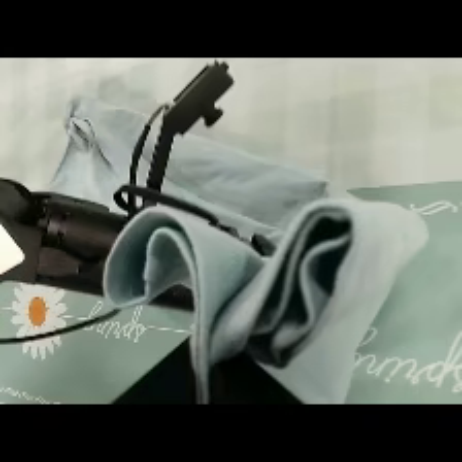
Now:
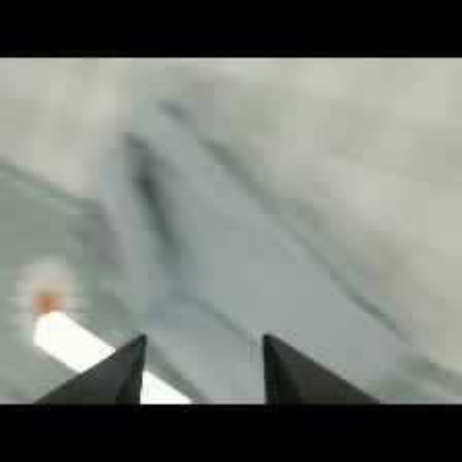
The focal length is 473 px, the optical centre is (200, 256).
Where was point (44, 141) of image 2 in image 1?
[31, 166]
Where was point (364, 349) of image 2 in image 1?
[298, 206]
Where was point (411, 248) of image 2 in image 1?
[308, 109]
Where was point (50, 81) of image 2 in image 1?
[32, 120]
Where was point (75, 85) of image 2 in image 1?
[49, 114]
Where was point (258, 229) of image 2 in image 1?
[197, 151]
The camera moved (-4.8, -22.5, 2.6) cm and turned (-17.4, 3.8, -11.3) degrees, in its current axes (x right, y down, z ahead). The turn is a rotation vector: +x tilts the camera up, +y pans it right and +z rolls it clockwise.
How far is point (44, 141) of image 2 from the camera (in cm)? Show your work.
In image 1: (31, 166)
Lens distortion: small
Corrected for the turn = (31, 166) rotated by (17.4, -3.8, 11.3) degrees = (10, -44)
Shift in y = -44 - 141 = -185 px
Pixels from centre = -44 - 256 = -300 px
Depth = (focal length * move down - pixels from centre * move ahead) / shift = (473 * (-22.5) - (-300) * 2.6) / (-185) = (-10642.5 - (-780)) / (-185) = -9862.5 / (-185) = 53.3 cm
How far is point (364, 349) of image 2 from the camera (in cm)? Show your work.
In image 1: (298, 206)
Lens distortion: small
Corrected for the turn = (298, 206) rotated by (17.4, -3.8, 11.3) degrees = (295, 73)
Shift in y = 73 - 349 = -276 px
Pixels from centre = 73 - 256 = -183 px
Depth = (focal length * move down - pixels from centre * move ahead) / shift = (473 * (-22.5) - (-183) * 2.6) / (-276) = (-10642.5 - (-475.8)) / (-276) = -10166.7 / (-276) = 36.8 cm
